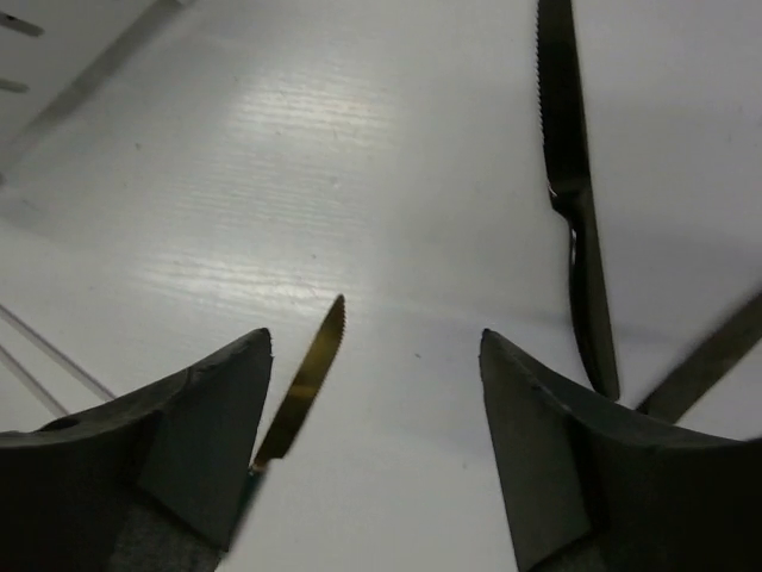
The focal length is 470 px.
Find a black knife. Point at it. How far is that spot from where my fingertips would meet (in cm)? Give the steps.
Where the fingertips would meet: pixel (374, 341), depth ~ 14.9 cm
Black knife: pixel (562, 113), depth ~ 21.1 cm
Forward = object depth - fingertip depth = 21.1 - 14.9 = 6.2 cm
Right of the fingertips ~ 8.3 cm
Down from the fingertips ~ -9.5 cm
Distance = sqrt(forward**2 + right**2 + down**2) = sqrt(6.2**2 + 8.3**2 + (-9.5)**2) = 14.1 cm
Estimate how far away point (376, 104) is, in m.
0.22
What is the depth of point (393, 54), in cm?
21.8
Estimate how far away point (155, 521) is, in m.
0.08
